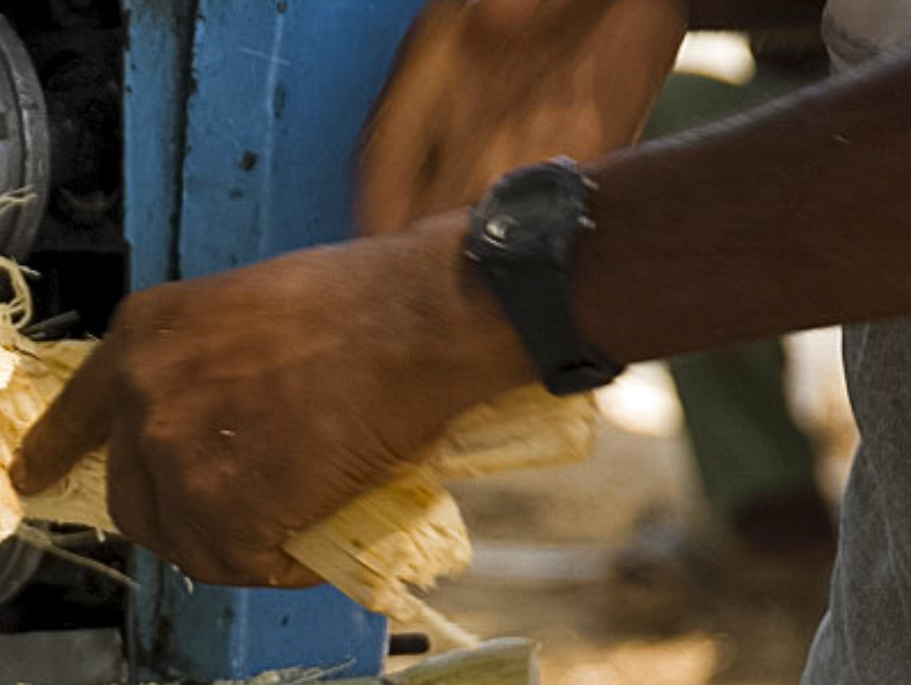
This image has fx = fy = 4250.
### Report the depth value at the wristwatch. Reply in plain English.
Somewhere near 114.4 cm.

